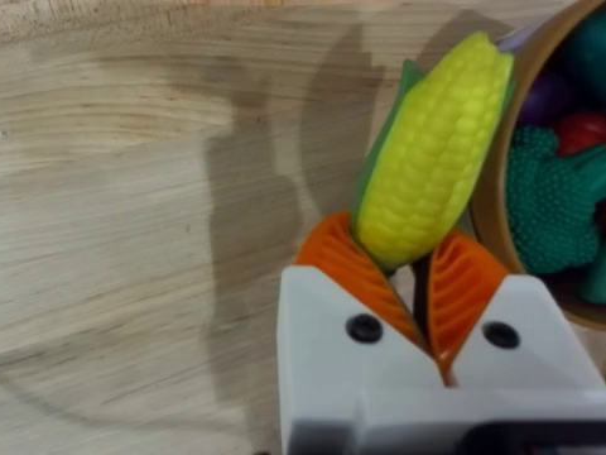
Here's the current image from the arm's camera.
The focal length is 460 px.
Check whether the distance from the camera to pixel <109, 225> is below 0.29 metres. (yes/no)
Yes.
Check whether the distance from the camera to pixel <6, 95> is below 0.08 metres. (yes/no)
No.
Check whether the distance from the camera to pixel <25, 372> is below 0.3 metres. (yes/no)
Yes.
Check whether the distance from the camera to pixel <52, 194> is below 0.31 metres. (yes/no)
Yes.
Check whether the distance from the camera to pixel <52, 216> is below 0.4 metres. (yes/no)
Yes.
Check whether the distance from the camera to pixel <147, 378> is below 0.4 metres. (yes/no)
Yes.
